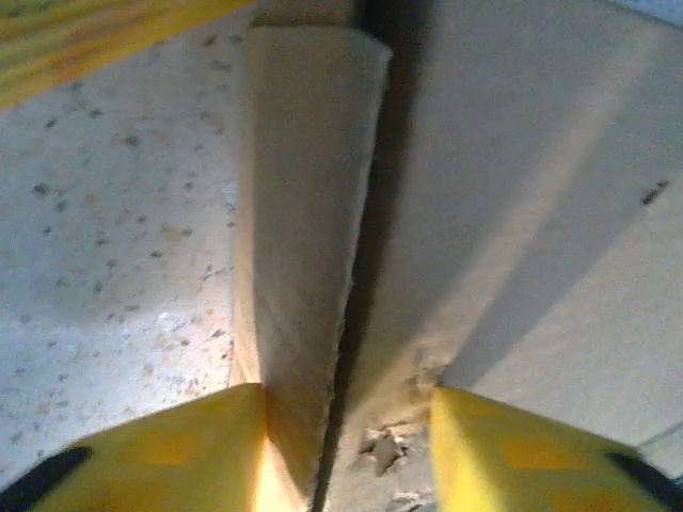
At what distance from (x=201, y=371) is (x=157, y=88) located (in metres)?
0.08

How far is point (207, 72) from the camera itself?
8.8 centimetres

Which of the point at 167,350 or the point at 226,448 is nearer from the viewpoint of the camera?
the point at 226,448

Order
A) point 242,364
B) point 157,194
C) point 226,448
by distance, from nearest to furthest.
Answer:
point 226,448, point 157,194, point 242,364

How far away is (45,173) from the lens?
8.2 cm

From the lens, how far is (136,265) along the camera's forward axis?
98 millimetres

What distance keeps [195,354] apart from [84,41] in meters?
0.08

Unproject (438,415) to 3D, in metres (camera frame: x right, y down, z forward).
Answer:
(0.019, 0.032, 0.083)

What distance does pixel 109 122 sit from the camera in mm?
84

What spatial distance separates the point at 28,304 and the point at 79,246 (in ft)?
0.06

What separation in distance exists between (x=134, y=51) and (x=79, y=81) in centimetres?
1.2

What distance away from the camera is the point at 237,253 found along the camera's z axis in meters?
0.11

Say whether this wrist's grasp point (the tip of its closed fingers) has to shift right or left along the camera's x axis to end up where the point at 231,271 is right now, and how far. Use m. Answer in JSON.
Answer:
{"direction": "left", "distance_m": 0.031}

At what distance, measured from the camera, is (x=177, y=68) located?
8.5cm

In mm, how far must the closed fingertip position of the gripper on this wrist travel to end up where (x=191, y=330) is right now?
48

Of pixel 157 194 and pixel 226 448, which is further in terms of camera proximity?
pixel 157 194

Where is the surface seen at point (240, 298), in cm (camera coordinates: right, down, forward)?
(-2.6, 1.1, 10.9)

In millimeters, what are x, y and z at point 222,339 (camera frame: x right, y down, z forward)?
(-34, 24, 118)

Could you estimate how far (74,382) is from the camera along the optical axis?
103mm

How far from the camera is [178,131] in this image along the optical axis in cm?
9.1

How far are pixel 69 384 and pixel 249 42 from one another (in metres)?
0.09

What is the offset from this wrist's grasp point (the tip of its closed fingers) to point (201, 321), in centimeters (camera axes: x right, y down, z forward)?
(-3.9, -1.6, 1.9)

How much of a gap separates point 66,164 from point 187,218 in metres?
0.03

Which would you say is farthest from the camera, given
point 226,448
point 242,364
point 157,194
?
point 242,364

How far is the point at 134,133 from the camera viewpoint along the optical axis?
0.09m

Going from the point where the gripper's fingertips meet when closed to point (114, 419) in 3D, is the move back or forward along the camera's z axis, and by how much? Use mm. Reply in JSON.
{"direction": "forward", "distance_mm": 19}
